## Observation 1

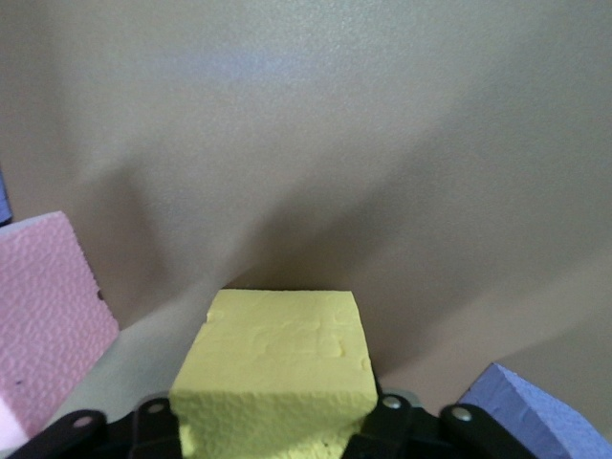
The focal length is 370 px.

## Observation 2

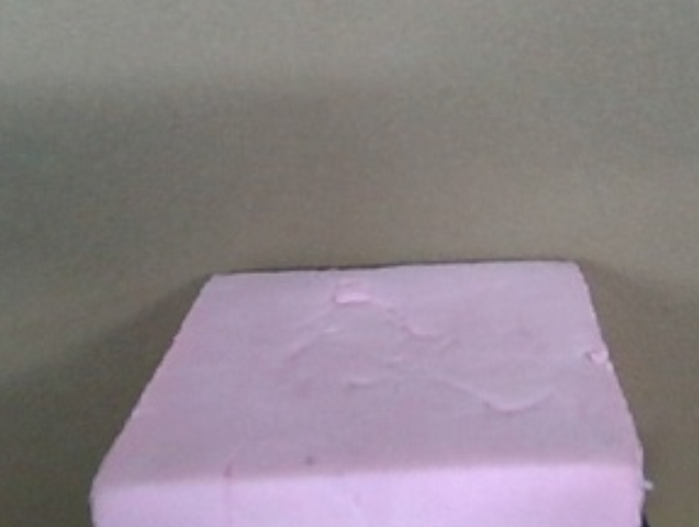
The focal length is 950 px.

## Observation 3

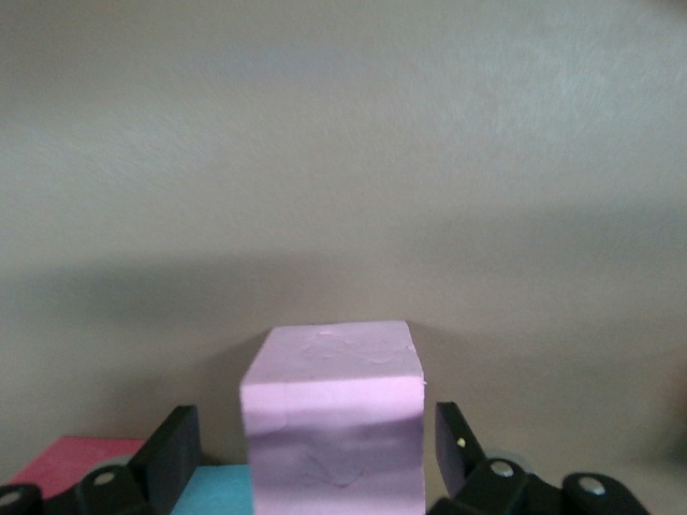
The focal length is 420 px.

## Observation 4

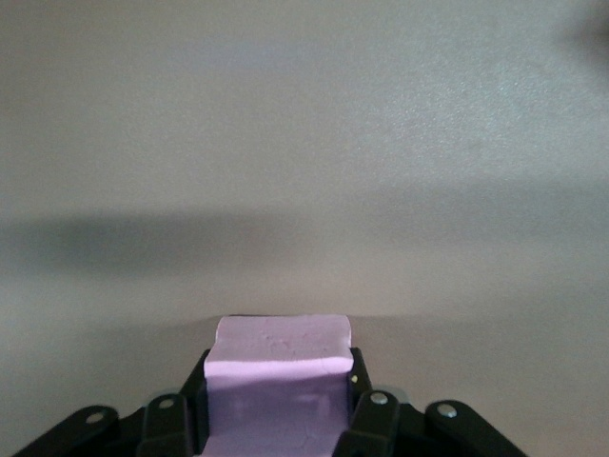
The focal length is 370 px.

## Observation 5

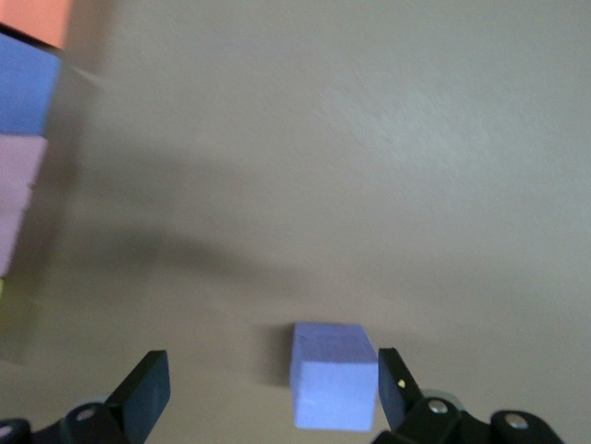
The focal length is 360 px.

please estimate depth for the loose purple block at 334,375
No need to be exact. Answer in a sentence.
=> The distance between the lens and the loose purple block at 334,375 is 10 inches.
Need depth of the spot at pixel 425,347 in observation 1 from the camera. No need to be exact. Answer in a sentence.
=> The depth at the spot at pixel 425,347 in observation 1 is 7 inches.
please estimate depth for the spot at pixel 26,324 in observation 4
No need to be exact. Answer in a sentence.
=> Measured from the camera, the spot at pixel 26,324 in observation 4 is 8 inches away.
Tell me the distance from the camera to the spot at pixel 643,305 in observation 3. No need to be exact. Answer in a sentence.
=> From the look of it, the spot at pixel 643,305 in observation 3 is 8 inches from the camera.
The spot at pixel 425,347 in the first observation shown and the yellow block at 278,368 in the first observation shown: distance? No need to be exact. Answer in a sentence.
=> The distance separating the spot at pixel 425,347 in the first observation shown and the yellow block at 278,368 in the first observation shown is roughly 3 inches.
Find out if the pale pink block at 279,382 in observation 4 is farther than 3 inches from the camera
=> Yep
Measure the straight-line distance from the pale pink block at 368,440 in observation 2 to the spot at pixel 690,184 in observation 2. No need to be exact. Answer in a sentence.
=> The spot at pixel 690,184 in observation 2 lies at a distance from the pale pink block at 368,440 in observation 2 of about 3 inches.
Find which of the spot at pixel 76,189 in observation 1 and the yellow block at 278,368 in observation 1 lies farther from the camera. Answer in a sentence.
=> Given the spot at pixel 76,189 in observation 1 and the yellow block at 278,368 in observation 1, the farther one from the lens is the spot at pixel 76,189 in observation 1.
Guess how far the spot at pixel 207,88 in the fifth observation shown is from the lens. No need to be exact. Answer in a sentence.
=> The camera is separated from the spot at pixel 207,88 in the fifth observation shown by 10 inches.
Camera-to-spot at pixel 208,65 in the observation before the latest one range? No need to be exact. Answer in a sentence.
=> The spot at pixel 208,65 in the observation before the latest one is at a depth of 7 inches.
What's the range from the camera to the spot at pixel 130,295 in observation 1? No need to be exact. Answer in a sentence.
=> The spot at pixel 130,295 in observation 1 lies at roughly 6 inches from the camera.
